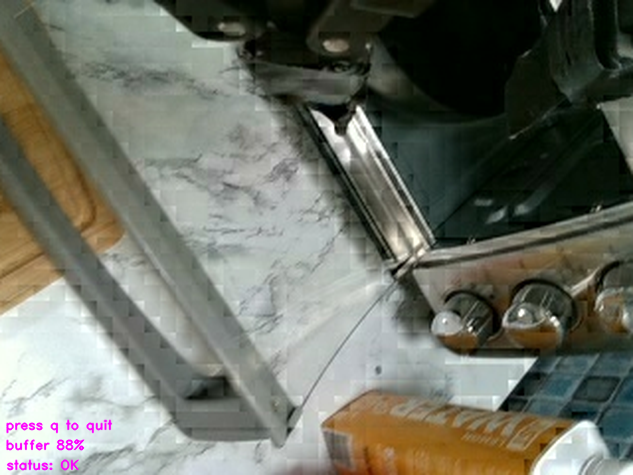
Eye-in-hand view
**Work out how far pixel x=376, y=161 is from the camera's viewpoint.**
15.3 inches.

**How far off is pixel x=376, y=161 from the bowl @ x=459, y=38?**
4.0 inches.

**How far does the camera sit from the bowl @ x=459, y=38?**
15.9 inches.

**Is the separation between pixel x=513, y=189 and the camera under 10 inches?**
No.

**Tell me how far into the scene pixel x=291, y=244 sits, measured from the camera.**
15.8 inches.

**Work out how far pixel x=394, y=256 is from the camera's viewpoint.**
15.9 inches.

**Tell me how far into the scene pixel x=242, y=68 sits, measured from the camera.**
15.6 inches.

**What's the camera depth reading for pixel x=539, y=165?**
17.0 inches.

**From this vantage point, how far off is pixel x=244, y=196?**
15.2 inches.

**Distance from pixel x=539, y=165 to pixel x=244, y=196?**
8.3 inches.

